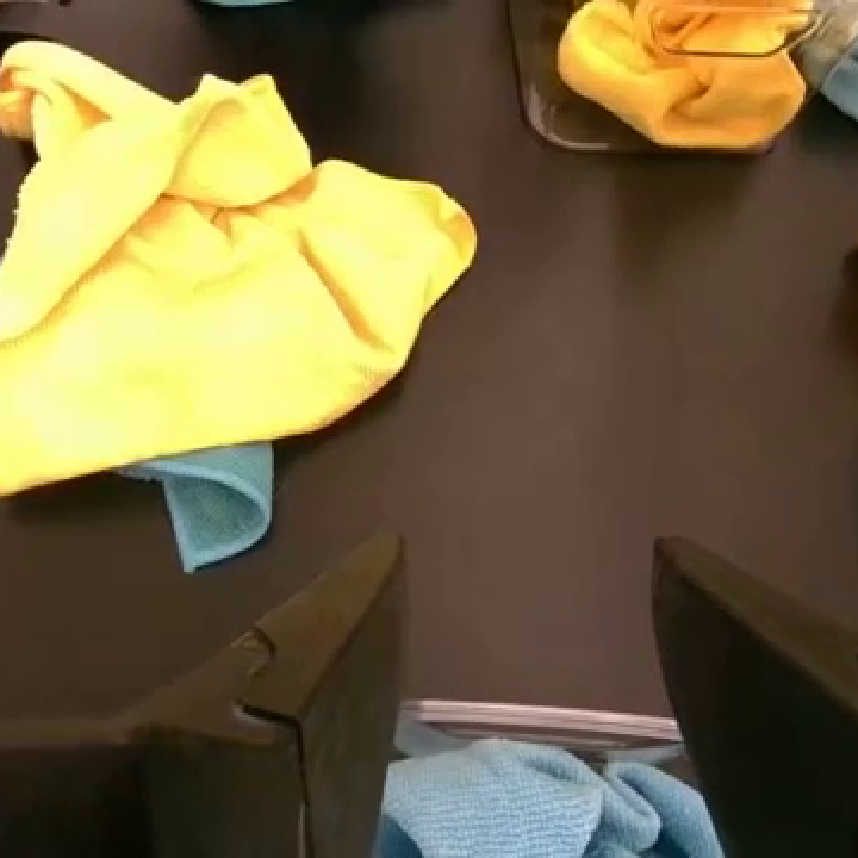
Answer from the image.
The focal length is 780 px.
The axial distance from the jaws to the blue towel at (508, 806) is 2.3 in.
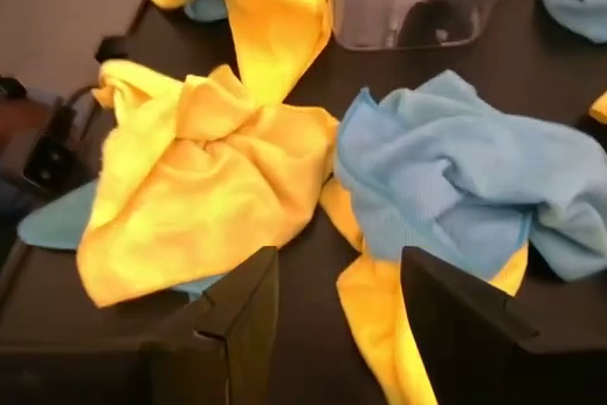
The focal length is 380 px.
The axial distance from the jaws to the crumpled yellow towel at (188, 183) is 6.8 in.
